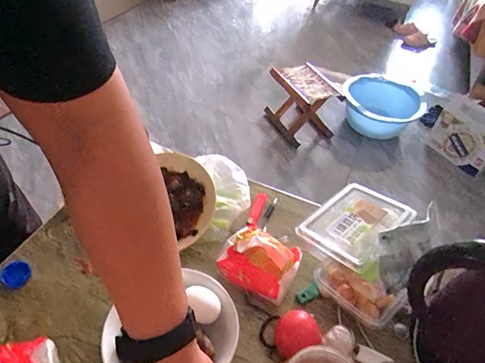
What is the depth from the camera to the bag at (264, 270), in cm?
57.9
